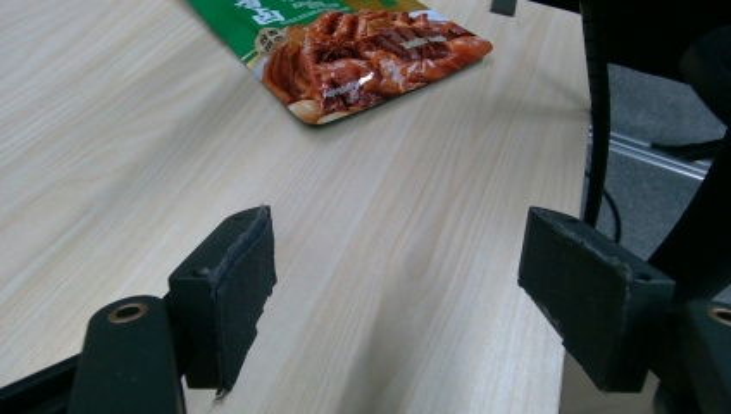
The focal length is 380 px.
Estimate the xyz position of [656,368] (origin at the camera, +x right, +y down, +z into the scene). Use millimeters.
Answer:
(53, 29, 68)

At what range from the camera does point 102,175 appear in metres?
0.196

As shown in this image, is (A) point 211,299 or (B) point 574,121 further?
(B) point 574,121

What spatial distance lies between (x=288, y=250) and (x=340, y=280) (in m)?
0.029

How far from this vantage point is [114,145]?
20.8cm

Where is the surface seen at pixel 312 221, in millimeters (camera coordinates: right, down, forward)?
(-26, 7, 188)

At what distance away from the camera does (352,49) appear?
25.3cm

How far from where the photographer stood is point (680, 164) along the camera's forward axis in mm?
1066

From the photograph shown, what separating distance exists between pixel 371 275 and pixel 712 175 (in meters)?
0.279

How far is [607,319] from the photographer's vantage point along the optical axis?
71 millimetres

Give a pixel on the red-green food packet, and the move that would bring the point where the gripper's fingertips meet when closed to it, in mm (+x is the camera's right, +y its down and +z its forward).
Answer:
(361, 52), offset (-13, -112, 139)

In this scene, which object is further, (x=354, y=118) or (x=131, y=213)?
(x=354, y=118)

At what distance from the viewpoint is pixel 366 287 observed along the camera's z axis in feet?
0.557

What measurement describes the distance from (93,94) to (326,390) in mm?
227

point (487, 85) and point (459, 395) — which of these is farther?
point (487, 85)

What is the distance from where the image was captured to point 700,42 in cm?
22.3

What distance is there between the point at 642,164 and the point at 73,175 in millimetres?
1292

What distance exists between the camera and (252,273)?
8.4cm
